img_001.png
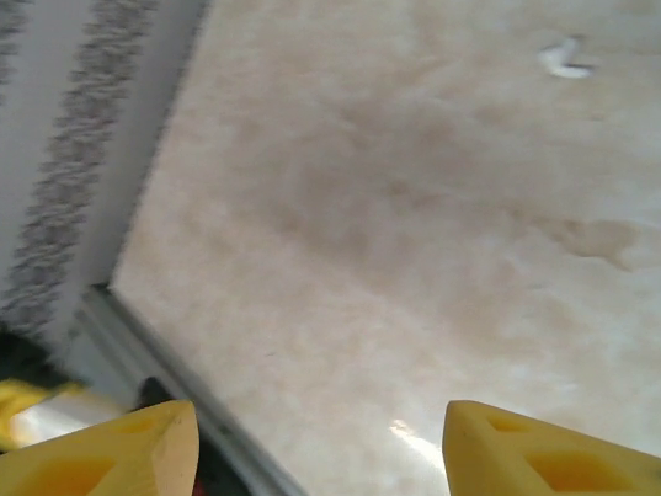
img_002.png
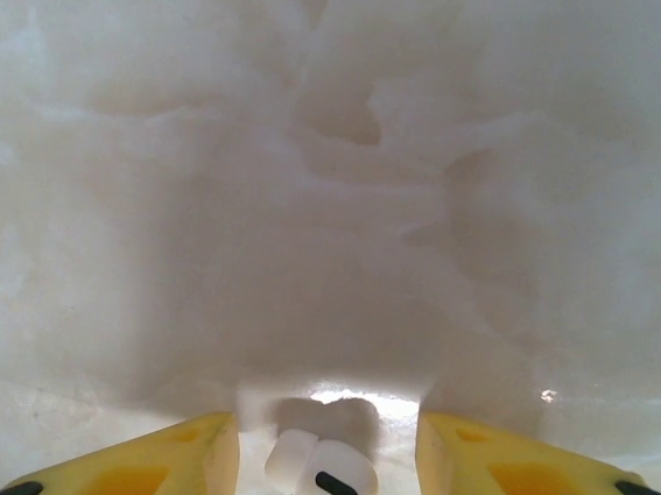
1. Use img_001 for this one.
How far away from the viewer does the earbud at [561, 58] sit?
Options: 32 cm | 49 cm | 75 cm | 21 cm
32 cm
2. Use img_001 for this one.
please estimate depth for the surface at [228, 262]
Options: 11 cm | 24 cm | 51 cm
51 cm
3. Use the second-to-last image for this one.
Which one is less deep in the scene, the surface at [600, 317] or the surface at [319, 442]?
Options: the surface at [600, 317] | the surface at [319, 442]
the surface at [600, 317]
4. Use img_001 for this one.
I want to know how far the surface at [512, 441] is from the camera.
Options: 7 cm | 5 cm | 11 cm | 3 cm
7 cm
